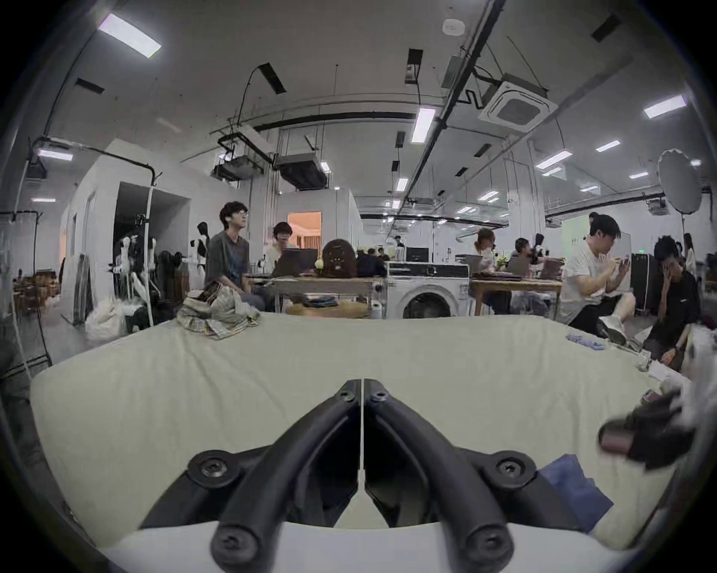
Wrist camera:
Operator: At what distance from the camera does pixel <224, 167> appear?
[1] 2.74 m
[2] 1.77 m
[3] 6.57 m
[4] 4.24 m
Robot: 4
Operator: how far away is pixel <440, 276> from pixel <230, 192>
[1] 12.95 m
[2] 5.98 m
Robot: 2
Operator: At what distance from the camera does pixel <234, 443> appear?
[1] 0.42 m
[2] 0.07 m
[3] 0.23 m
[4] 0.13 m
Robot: 3
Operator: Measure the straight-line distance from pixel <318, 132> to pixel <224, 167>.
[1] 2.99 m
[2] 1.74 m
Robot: 1
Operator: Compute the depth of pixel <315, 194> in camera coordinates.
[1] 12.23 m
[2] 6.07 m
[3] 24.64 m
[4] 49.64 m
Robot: 2
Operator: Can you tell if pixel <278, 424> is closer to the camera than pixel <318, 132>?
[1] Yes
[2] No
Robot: 1
